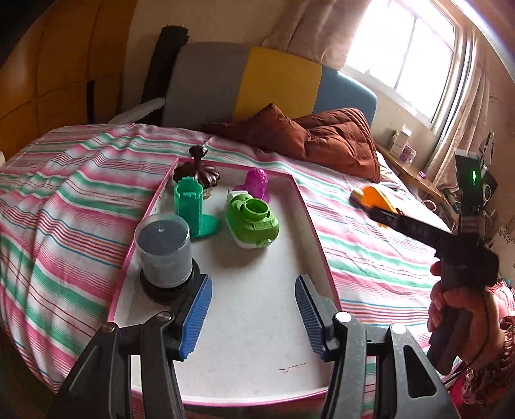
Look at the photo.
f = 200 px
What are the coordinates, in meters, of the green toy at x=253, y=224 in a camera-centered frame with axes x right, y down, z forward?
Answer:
(0.000, 0.000, 0.199)
